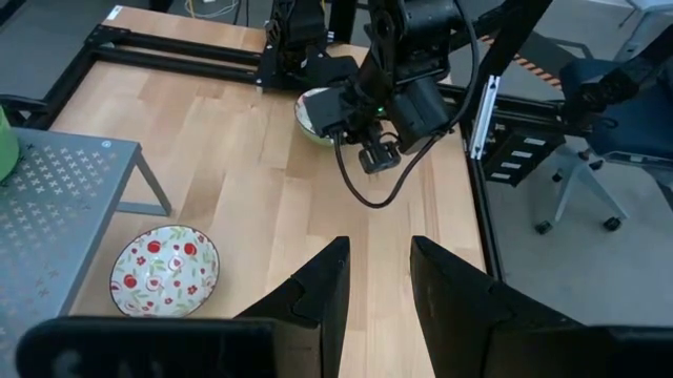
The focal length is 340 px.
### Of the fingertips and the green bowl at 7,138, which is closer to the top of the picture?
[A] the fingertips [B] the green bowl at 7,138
B

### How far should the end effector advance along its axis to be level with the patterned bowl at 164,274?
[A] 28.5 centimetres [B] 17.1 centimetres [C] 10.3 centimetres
A

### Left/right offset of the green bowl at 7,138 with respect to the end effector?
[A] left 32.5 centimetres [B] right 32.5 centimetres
A

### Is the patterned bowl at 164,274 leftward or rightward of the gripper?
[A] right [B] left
B

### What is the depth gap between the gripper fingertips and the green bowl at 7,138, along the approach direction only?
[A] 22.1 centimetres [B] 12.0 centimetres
A

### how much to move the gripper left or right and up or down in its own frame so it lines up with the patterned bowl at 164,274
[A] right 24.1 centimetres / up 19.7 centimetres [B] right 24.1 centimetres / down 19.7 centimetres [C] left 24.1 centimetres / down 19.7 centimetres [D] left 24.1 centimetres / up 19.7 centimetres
C

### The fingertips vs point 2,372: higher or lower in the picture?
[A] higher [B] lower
A

